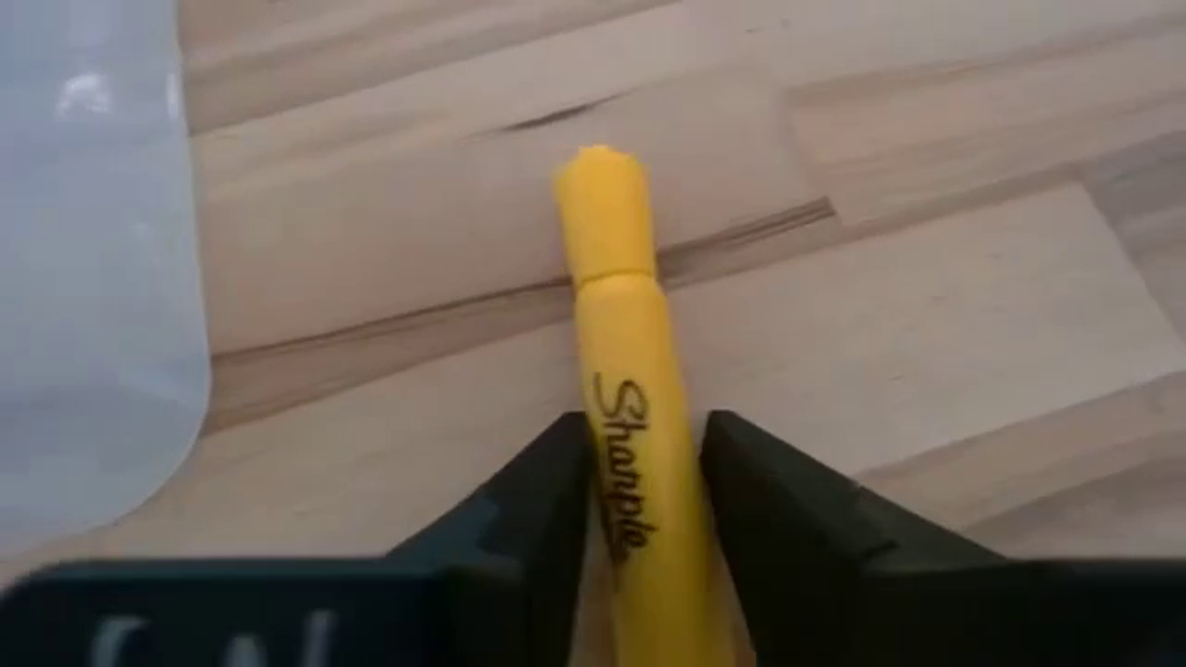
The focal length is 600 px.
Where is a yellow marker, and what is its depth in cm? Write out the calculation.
Position in the image: (669, 604)
Edges: (587, 415), (684, 403)
Span in pixels = √((684 - 587)² + (415 - 403)²) = 98 px
Real span ≈ 1.5 cm
Depth = focal length · real span / span in pixels = 600 · 1.5 / 98 = 9.2 cm
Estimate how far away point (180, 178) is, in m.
0.119
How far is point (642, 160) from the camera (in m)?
0.120
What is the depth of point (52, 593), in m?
0.034
